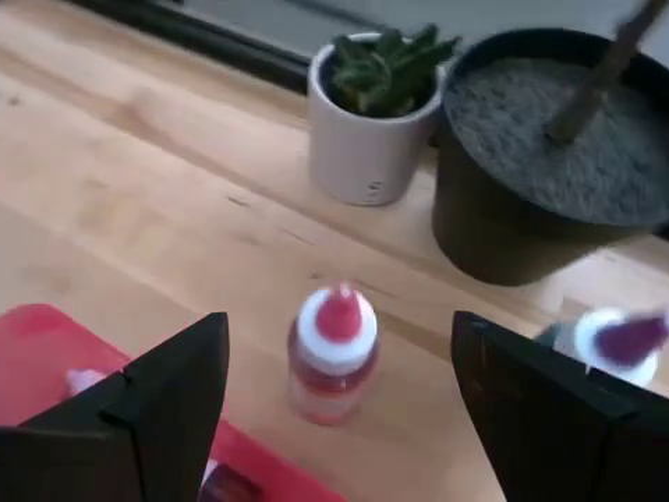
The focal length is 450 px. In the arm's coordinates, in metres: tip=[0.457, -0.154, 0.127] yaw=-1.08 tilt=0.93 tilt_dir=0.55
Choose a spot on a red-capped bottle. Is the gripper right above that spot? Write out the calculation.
Red-capped bottle: at (333, 346)
Where the gripper would land: (347, 402)
Gap right in the image ≈ -0.004 m
Gap up in the image ≈ 0.010 m
Image right, in the arm's axes = (cos(yaw), sin(yaw)) = (cos(-1.08), sin(-1.08)) = (0.471, -0.882)
Image up, in the arm's axes = (-sin(yaw), cos(yaw)) = (0.882, 0.471)
Move = gap right × image right + gap up × image up = -0.004 × (0.471, -0.882) + 0.010 × (0.882, 0.471) = (0.007, 0.008) m
Goal = tip + move = (0.457, -0.154) + (0.007, 0.008) = (0.464, -0.146) m
Distance to move = √(0.007² + 0.008²) = 0.011 m
Lined up (within 0.02 m)? 0.011 < 0.02, so yes
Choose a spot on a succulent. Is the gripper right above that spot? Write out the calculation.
Succulent: at (383, 70)
Where the gripper would land: (347, 402)
Gap right in the image ≈ 0.027 m
Gap up in the image ≈ 0.157 m
Image right, in the arm's axes = (cos(yaw), sin(yaw)) = (cos(-1.08), sin(-1.08)) = (0.471, -0.882)
Image up, in the arm's axes = (-sin(yaw), cos(yaw)) = (0.882, 0.471)
Move = gap right × image right + gap up × image up = 0.027 × (0.471, -0.882) + 0.157 × (0.882, 0.471) = (0.151, 0.050) m
Goal = tip + move = (0.457, -0.154) + (0.151, 0.050) = (0.608, -0.104) m
Distance to move = √(0.151² + 0.050²) = 0.159 m
Lined up (within 0.02 m)? 0.159 ≥ 0.02, so no
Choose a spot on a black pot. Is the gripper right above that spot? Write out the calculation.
Black pot: at (508, 241)
Where the gripper would land: (347, 402)
Gap right in the image ≈ 0.079 m
Gap up in the image ≈ 0.076 m
Image right, in the arm's axes = (cos(yaw), sin(yaw)) = (cos(-1.08), sin(-1.08)) = (0.471, -0.882)
Image up, in the arm's axes = (-sin(yaw), cos(yaw)) = (0.882, 0.471)
Move = gap right × image right + gap up × image up = 0.079 × (0.471, -0.882) + 0.076 × (0.882, 0.471) = (0.104, -0.034) m
Goal = tip + move = (0.457, -0.154) + (0.104, -0.034) = (0.561, -0.188) m
Distance to move = √(0.104² + (-0.034)²) = 0.109 m
Lined up (within 0.02 m)? 0.109 ≥ 0.02, so no
